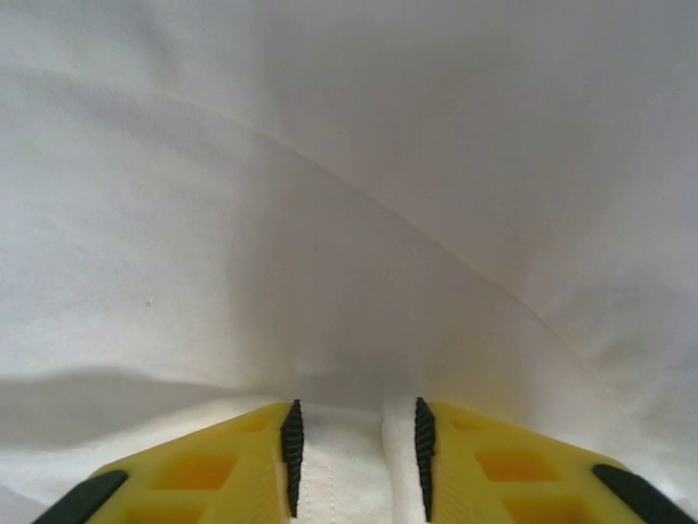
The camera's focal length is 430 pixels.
Prompt: What's the distance to the spot at pixel column 472, row 49 from the camera position, in cm? A rough figure will do.
Response: 7

Prompt: Which is closer: the spot at pixel column 400, row 414, the spot at pixel column 256, row 73?
Response: spot at pixel column 256, row 73

Prompt: The spot at pixel column 554, row 342 is how far from the camera, in cm? A rough figure will do.
Response: 9

Prompt: Could you estimate how far the spot at pixel column 36, row 226 is from the camera, in cm? A rough figure will do.
Response: 9

Prompt: I need to know: is the spot at pixel column 402, row 246 over 20 cm from the camera?
Response: No.

